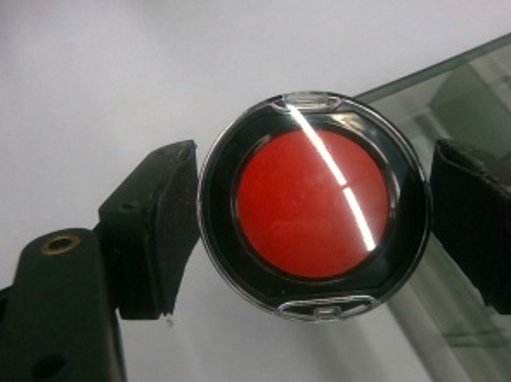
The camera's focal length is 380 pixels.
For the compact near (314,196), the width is 0.054 metres.
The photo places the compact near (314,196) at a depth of 0.088 metres.
